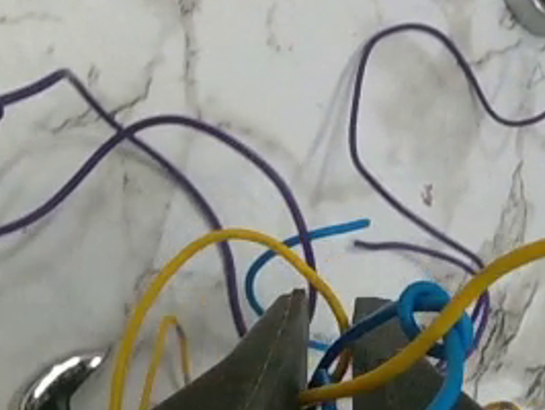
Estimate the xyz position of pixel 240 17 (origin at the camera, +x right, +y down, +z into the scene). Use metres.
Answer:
(-0.008, -0.050, 0.220)

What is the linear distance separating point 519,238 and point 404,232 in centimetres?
5.0

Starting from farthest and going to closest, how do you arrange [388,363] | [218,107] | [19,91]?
1. [218,107]
2. [19,91]
3. [388,363]

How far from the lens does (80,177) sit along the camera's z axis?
0.611 feet

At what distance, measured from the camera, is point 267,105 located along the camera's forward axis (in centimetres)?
21.8

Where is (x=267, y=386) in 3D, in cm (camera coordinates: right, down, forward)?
(-0.1, 2.2, 9.9)

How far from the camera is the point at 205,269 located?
0.197 m

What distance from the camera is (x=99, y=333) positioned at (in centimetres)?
18.1

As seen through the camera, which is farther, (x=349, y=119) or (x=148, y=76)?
(x=349, y=119)

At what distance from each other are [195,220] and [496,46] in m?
0.137

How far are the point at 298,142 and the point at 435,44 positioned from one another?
2.75 inches

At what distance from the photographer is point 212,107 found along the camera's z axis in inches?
8.22

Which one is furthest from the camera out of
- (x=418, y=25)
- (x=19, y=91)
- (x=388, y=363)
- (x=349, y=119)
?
(x=418, y=25)

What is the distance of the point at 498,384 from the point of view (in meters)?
0.239

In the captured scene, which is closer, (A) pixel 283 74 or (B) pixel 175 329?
(B) pixel 175 329

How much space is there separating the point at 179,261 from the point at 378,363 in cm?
9.0

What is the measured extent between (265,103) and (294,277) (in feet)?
0.156

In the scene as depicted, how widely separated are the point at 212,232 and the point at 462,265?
3.35 inches

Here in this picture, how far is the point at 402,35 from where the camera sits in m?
0.251

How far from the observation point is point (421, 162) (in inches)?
9.58

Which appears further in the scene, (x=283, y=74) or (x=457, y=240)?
(x=457, y=240)

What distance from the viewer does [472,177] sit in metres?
0.254

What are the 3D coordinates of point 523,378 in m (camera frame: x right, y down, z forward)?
(0.079, 0.055, 0.246)
